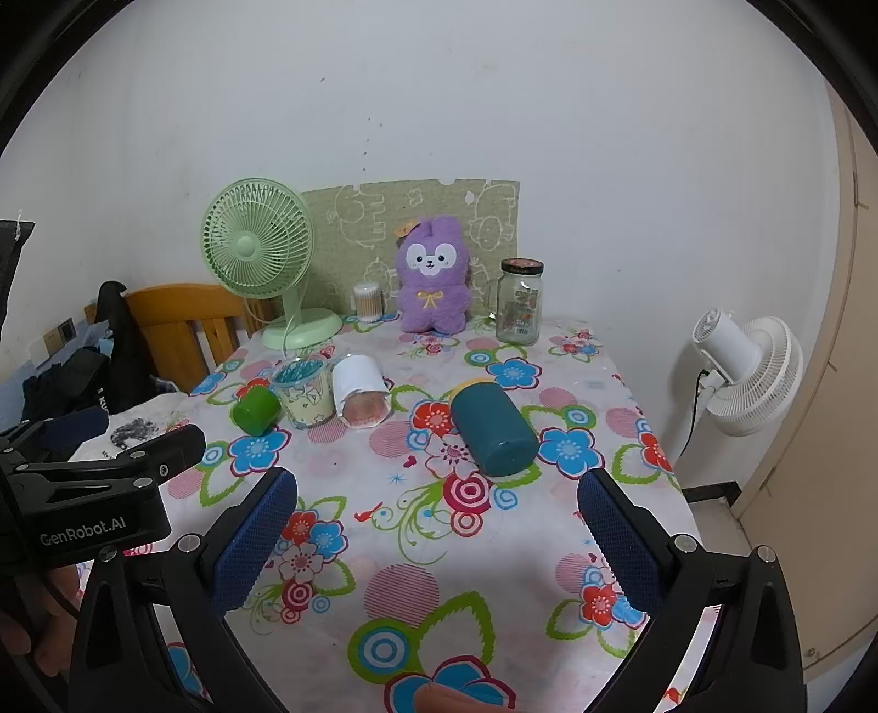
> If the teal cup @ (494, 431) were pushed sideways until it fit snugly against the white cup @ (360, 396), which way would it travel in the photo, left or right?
left
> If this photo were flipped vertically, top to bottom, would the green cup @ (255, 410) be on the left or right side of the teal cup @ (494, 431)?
left
